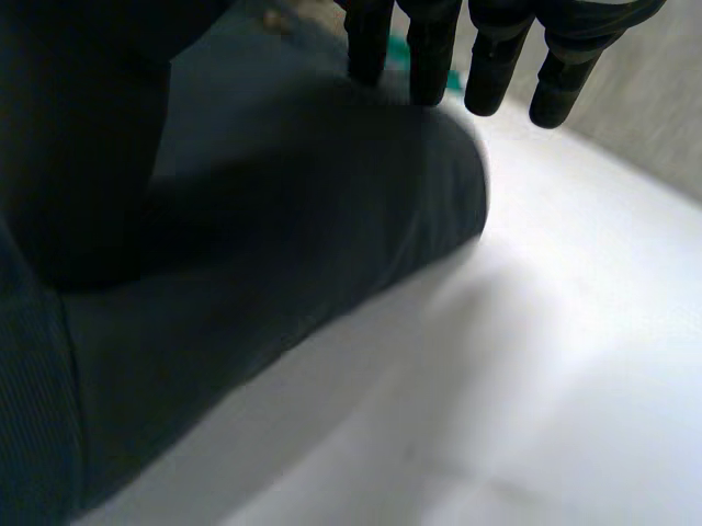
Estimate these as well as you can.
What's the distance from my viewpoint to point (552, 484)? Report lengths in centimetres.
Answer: 15 cm.
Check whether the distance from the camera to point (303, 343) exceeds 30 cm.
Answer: No.
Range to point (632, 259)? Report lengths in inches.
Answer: 12 in.
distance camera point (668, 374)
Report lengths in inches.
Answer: 9 in.
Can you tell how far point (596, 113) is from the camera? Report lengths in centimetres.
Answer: 54 cm.
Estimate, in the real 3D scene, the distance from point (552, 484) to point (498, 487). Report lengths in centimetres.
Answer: 2 cm.
